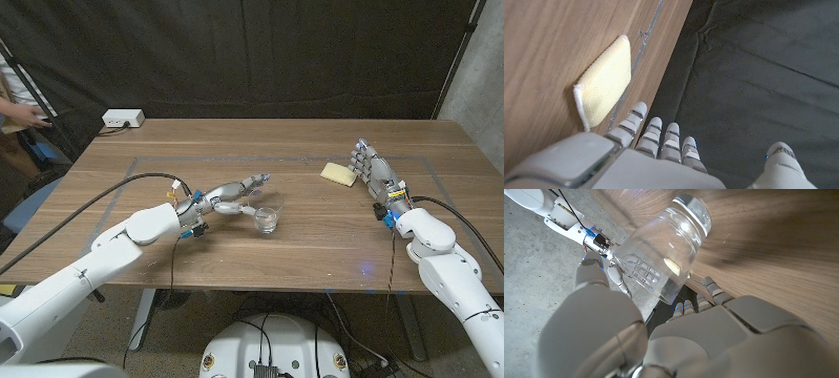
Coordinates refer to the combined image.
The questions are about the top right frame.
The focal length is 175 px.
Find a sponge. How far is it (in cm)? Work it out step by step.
Location: (603, 91)
Edge pixels: (578, 115), (630, 48)
Apparent size = √((630 − 578)² + (115 − 48)²) = 85 px
Physical size ≈ 10.6 cm
Distance = focal length × physical size / apparent size = 175 × 10.6 / 85 = 21.8 cm
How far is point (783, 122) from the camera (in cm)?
59.6
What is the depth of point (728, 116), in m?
0.586
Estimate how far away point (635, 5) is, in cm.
25.0
